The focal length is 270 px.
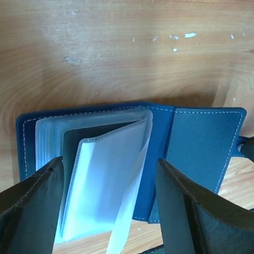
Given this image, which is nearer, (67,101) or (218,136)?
(67,101)

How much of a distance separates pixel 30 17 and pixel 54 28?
12mm

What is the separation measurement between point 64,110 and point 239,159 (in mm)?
196

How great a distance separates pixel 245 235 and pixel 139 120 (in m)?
0.12

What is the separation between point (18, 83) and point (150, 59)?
80mm

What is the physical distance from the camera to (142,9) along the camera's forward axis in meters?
0.15

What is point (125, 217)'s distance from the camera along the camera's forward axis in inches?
7.55

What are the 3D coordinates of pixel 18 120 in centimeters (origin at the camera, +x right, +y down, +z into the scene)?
(-5.9, -0.4, 14.2)

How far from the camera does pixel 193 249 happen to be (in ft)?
0.27

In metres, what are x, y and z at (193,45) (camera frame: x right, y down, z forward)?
(0.043, -0.053, 0.179)

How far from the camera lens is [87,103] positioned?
0.16 metres

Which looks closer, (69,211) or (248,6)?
(69,211)

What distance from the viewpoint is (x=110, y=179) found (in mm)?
166

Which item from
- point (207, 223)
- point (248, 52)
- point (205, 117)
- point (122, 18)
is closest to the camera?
point (207, 223)

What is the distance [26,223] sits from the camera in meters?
0.08

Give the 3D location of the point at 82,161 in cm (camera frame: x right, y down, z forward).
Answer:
(-2.5, 1.9, 14.6)

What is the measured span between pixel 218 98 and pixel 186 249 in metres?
0.15

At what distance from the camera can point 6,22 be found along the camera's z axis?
4.72 inches

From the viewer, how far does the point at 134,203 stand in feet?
0.64

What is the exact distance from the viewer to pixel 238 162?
276 mm

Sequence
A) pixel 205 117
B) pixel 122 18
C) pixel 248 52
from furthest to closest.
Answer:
pixel 248 52 > pixel 205 117 > pixel 122 18

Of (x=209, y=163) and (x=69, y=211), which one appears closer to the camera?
(x=69, y=211)

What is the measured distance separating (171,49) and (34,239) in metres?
0.14
